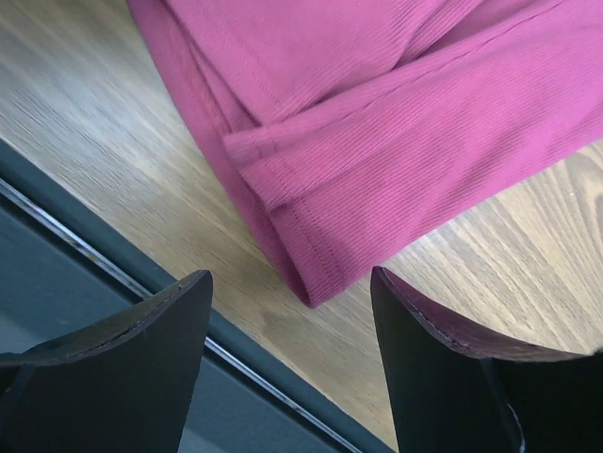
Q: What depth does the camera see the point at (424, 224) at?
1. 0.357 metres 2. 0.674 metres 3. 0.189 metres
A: 3. 0.189 metres
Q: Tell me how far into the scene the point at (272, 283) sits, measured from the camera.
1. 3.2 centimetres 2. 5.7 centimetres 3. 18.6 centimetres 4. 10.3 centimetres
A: 3. 18.6 centimetres
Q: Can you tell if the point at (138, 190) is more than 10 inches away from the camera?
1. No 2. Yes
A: 1. No
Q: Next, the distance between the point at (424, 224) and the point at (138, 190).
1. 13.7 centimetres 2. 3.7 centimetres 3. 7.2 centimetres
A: 1. 13.7 centimetres
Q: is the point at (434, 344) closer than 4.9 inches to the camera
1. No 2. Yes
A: 2. Yes
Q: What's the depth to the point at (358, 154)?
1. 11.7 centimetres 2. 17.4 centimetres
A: 2. 17.4 centimetres
